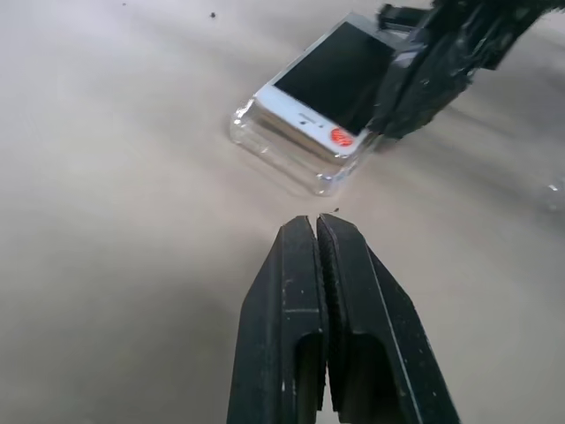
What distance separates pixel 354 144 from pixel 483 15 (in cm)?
7.2

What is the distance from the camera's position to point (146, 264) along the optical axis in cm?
11.1

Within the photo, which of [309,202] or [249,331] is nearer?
[249,331]

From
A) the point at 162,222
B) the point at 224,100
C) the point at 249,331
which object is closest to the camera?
the point at 249,331

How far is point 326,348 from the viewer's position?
59 millimetres

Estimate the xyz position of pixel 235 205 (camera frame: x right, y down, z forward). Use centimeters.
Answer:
(-1.8, -0.3, 13.6)

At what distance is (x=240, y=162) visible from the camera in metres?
0.150

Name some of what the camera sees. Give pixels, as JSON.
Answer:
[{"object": "clear plastic phone case", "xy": [287, 158]}, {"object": "white smartphone", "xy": [328, 84]}]

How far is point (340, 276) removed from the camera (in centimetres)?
6.6

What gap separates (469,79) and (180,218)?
5.18 inches

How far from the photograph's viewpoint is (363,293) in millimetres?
64

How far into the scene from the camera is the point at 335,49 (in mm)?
191

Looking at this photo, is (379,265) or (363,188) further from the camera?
(363,188)

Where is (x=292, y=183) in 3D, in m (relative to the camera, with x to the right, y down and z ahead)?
(0.004, -0.013, 0.150)

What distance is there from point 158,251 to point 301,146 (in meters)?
0.074

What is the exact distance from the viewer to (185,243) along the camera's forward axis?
12.0 centimetres

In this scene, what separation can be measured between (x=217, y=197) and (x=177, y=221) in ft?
0.063

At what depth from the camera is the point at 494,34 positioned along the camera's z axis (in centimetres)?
14.5
